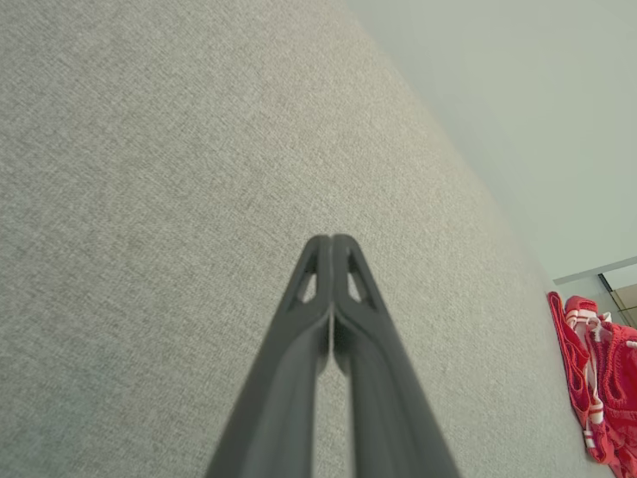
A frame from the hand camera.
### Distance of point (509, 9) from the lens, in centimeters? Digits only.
62.5

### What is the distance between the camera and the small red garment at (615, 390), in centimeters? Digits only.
45.1

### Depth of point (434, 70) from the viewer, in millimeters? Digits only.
713

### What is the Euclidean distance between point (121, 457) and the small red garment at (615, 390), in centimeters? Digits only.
50.4

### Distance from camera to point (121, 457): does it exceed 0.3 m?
no

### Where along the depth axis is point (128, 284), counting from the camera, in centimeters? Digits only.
15.1

